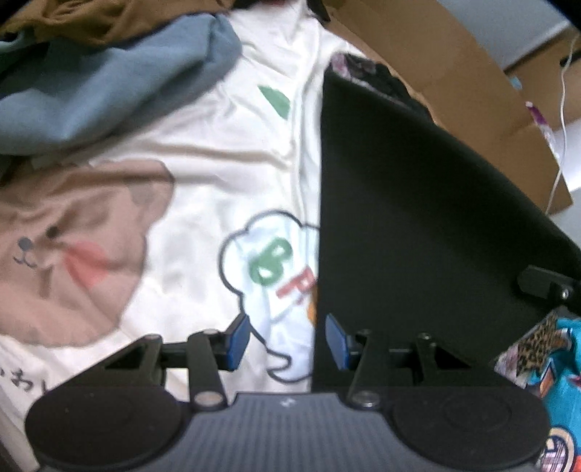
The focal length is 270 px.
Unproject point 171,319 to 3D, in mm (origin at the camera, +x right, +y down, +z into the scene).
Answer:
(-84, 46, 172)

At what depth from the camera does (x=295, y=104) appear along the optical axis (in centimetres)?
27.7

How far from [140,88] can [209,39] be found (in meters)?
0.12

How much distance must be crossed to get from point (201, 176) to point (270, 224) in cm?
7.2

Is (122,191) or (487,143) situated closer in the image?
(122,191)

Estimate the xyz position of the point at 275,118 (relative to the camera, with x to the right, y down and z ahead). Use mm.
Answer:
(-16, -147, 260)

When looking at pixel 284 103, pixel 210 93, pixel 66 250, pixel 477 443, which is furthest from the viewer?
pixel 284 103

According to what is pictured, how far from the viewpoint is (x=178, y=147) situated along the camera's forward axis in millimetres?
200

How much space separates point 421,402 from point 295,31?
0.47 metres

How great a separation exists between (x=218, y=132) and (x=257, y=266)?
0.428 feet

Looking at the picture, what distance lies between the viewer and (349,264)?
22.2 cm

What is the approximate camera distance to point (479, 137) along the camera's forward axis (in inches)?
18.47

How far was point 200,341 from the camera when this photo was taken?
92 millimetres

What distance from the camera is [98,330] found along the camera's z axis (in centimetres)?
14.6

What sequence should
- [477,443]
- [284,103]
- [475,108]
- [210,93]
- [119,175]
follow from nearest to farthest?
[477,443] < [119,175] < [210,93] < [284,103] < [475,108]

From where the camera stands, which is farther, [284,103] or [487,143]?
[487,143]

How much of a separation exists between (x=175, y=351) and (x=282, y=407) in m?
0.06

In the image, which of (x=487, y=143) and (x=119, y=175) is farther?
(x=487, y=143)

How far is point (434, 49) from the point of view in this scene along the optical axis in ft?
1.30

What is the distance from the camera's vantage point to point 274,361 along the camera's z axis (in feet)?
0.63

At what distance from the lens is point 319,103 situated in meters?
0.29

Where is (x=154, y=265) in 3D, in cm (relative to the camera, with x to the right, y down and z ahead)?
(-10.0, 0.7, 17.9)

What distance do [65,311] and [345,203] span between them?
25.0 cm
